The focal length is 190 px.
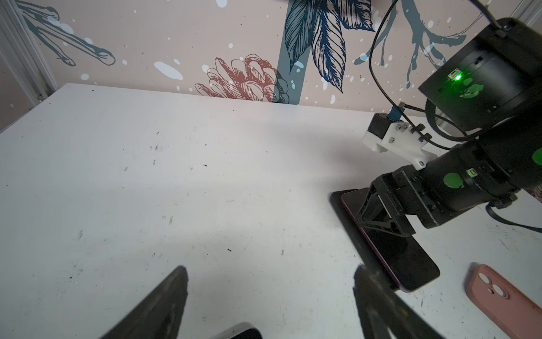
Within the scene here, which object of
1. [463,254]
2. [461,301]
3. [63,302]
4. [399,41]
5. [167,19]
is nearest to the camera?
[63,302]

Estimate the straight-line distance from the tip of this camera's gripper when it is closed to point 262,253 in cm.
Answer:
16.9

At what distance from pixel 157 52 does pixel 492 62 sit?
1.846 feet

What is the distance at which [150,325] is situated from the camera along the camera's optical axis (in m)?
0.066

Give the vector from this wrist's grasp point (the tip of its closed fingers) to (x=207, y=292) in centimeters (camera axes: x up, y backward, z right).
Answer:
(-8.2, -11.8, -6.8)

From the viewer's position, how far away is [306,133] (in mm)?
480

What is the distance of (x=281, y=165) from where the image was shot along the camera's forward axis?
0.380 metres

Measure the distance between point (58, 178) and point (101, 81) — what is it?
0.991ft

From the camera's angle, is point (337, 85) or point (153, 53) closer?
point (153, 53)

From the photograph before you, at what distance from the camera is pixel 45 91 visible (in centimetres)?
43.2

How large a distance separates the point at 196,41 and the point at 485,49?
498 millimetres

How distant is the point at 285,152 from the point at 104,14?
0.462m

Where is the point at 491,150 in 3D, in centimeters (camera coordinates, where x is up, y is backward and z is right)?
(1.3, -17.4, 20.3)

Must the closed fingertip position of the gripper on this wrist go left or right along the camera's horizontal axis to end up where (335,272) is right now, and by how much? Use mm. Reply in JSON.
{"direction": "right", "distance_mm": 88}

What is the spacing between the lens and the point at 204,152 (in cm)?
36.7

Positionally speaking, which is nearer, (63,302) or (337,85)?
(63,302)

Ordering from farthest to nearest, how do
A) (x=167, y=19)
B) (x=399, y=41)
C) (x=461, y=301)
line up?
1. (x=399, y=41)
2. (x=167, y=19)
3. (x=461, y=301)

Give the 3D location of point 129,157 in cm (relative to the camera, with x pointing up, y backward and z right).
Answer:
(1.2, -32.3, -23.8)

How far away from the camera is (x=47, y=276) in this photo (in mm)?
196

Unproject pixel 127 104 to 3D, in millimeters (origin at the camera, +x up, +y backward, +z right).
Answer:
(127, -427, -319)

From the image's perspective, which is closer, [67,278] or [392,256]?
[67,278]

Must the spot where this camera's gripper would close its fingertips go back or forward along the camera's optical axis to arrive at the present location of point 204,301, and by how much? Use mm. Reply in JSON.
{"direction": "forward", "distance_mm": 111}

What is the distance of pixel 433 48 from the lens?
1.866 feet

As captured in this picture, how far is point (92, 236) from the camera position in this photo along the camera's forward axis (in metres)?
0.229

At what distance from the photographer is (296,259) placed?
0.839ft

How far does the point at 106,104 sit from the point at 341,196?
20.33 inches

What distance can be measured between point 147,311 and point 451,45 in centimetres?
86.2
